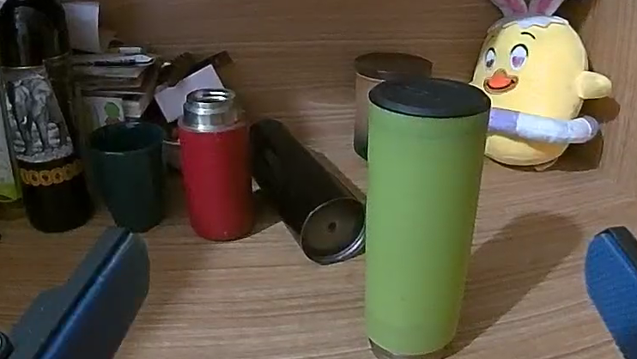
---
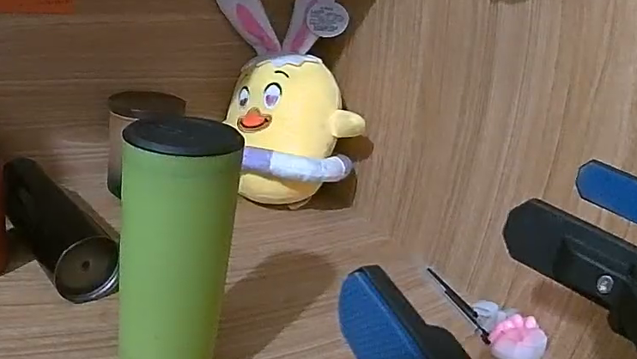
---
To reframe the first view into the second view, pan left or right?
right
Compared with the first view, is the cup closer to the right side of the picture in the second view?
no
